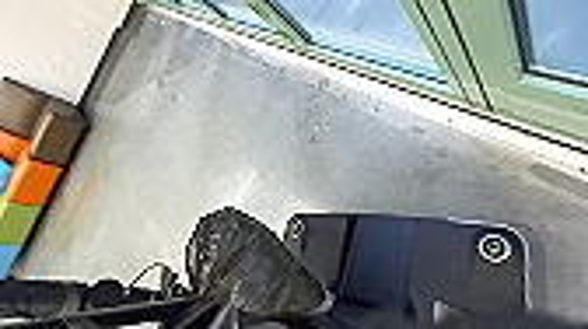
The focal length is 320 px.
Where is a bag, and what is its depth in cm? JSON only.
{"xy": [250, 264], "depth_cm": 64.2}
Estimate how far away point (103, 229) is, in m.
2.370
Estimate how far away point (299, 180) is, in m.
1.312
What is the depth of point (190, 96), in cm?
210.6
